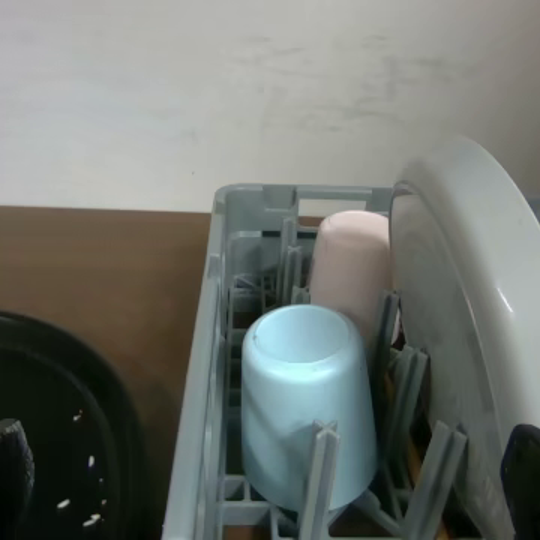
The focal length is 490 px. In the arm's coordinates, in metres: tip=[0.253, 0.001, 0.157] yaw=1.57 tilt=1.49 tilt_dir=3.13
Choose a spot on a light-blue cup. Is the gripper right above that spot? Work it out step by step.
Light-blue cup: pixel (300, 392)
Going straight down, the gripper lands: below the image
Error right in the image ≈ 0.020 m
Error up in the image ≈ 0.091 m
Image right, in the arm's axes = (cos(yaw), sin(yaw)) = (cos(1.57), sin(1.57)) = (0.001, 1.000)
Image up, in the arm's axes = (-sin(yaw), cos(yaw)) = (-1.000, 0.001)
Move = error right × image right + error up × image up = 0.020 × (0.001, 1.000) + 0.091 × (-1.000, 0.001) = (-0.091, 0.020) m
Goal = tip + move = (0.253, 0.001) + (-0.091, 0.020) = (0.162, 0.021) m
Distance to move = √((-0.091)² + 0.020²) = 0.093 m
Lined up (within 0.02 m)? 0.093 ≥ 0.02, so no
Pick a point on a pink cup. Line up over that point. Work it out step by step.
Pink cup: pixel (351, 263)
Going straight down, the gripper lands: below the image
Error right in the image ≈ 0.062 m
Error up in the image ≈ 0.214 m
Image right, in the arm's axes = (cos(yaw), sin(yaw)) = (cos(1.57), sin(1.57)) = (0.001, 1.000)
Image up, in the arm's axes = (-sin(yaw), cos(yaw)) = (-1.000, 0.001)
Move = error right × image right + error up × image up = 0.062 × (0.001, 1.000) + 0.214 × (-1.000, 0.001) = (-0.214, 0.062) m
Goal = tip + move = (0.253, 0.001) + (-0.214, 0.062) = (0.039, 0.063) m
Distance to move = √((-0.214)² + 0.062²) = 0.223 m
Lined up to begin with (within 0.02 m)? 0.223 ≥ 0.02, so no
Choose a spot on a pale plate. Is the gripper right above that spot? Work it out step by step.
Pale plate: pixel (474, 300)
Going straight down, the gripper lands: below the image
Error right in the image ≈ 0.066 m
Error up in the image ≈ 0.060 m
Image right, in the arm's axes = (cos(yaw), sin(yaw)) = (cos(1.57), sin(1.57)) = (0.001, 1.000)
Image up, in the arm's axes = (-sin(yaw), cos(yaw)) = (-1.000, 0.001)
Move = error right × image right + error up × image up = 0.066 × (0.001, 1.000) + 0.060 × (-1.000, 0.001) = (-0.060, 0.066) m
Goal = tip + move = (0.253, 0.001) + (-0.060, 0.066) = (0.193, 0.067) m
Distance to move = √((-0.060)² + 0.066²) = 0.089 m
Lined up (within 0.02 m)? 0.089 ≥ 0.02, so no
